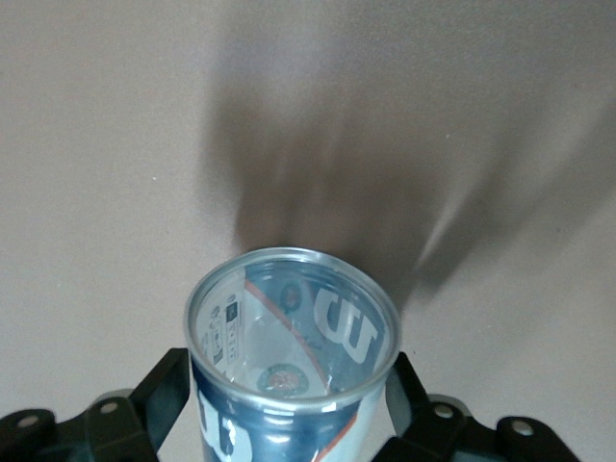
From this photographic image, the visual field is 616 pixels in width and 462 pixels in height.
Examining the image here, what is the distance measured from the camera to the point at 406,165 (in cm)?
13.6

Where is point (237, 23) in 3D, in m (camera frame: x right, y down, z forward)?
(-0.024, -0.069, 0.121)

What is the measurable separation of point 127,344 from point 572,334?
23.3 cm

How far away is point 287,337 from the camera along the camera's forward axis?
167 millimetres

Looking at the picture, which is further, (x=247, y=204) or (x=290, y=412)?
(x=247, y=204)

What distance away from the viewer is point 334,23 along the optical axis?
0.12 meters

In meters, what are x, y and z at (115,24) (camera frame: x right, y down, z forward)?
(-0.067, -0.072, 0.127)

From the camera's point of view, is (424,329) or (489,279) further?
(424,329)

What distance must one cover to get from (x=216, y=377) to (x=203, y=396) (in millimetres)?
16

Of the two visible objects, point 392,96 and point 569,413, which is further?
point 569,413

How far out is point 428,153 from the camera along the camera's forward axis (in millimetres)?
132

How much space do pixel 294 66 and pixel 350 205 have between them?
0.06 m

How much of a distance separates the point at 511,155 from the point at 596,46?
0.120 feet

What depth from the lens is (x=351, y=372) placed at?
158 millimetres

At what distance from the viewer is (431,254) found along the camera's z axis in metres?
0.15

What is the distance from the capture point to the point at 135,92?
5.47 inches

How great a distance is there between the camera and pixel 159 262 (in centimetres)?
18.2
